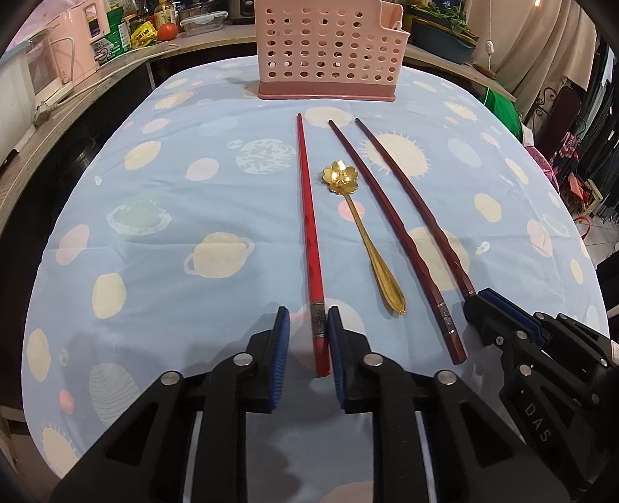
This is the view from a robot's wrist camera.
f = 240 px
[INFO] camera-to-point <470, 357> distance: 0.115 metres.
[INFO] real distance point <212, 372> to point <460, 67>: 0.882 metres.
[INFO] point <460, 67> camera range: 0.474 metres.
